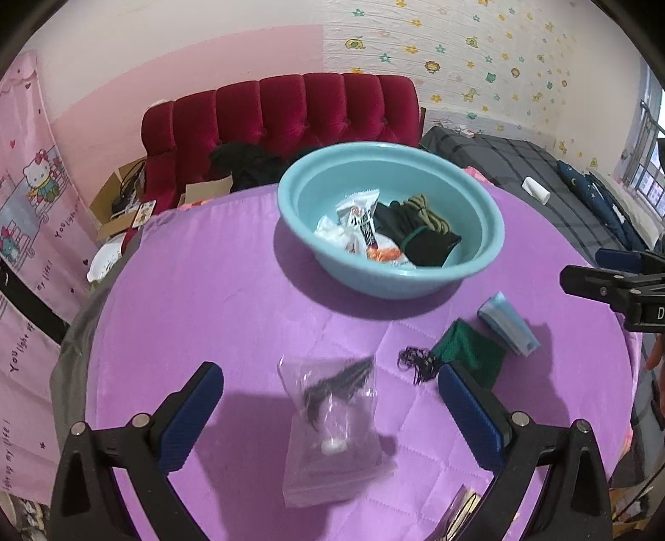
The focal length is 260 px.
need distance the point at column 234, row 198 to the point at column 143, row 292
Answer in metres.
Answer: 0.224
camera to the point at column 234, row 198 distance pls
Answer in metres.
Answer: 0.426
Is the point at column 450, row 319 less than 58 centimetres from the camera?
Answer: Yes
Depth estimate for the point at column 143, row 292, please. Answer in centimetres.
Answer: 29.0
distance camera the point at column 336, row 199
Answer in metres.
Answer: 0.378
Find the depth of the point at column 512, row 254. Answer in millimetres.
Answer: 351
